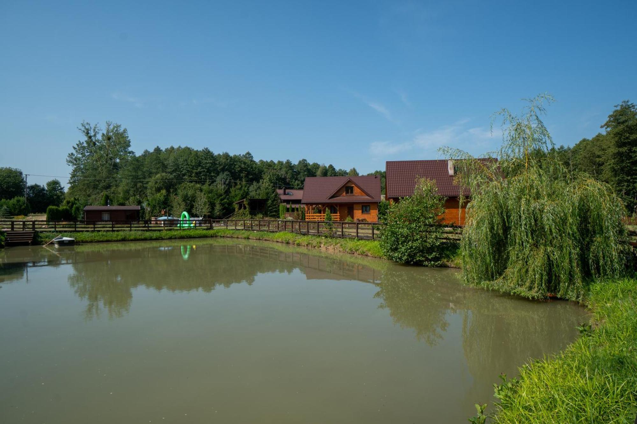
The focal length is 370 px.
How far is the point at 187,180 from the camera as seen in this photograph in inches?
2473

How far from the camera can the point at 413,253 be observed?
46.2ft

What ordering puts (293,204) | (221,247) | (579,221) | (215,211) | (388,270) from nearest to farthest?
(579,221), (388,270), (221,247), (215,211), (293,204)

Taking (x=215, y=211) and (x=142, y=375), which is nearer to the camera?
(x=142, y=375)

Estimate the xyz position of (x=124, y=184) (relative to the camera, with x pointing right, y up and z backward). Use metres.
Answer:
(-25.17, 3.50, -48.03)

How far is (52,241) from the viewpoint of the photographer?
22562 millimetres

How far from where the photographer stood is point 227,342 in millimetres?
6535

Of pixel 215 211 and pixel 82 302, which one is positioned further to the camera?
pixel 215 211

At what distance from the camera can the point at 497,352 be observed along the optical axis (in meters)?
6.15

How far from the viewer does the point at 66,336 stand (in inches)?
269

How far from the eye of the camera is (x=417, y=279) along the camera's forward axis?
1211cm

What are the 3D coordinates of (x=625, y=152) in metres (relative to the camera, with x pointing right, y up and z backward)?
(26.83, 5.23, -32.41)

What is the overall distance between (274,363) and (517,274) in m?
6.23

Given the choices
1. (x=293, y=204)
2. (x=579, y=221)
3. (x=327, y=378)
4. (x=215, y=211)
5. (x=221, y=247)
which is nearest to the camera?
(x=327, y=378)

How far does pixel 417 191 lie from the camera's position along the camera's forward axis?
14.7 metres

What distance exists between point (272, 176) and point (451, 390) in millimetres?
61991

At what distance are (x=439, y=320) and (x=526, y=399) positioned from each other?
13.9 ft

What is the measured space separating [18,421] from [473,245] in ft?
29.5

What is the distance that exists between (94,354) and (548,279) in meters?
9.34

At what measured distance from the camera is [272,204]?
4231 cm

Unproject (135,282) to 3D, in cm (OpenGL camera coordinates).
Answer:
(-590, -227, -1195)

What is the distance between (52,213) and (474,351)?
39.0 meters

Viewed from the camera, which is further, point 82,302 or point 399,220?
point 399,220
